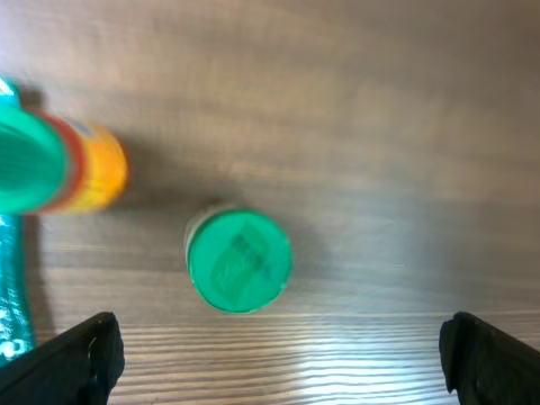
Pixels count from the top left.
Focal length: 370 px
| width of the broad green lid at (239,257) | 6 cm |
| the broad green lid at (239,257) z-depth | 23 cm |
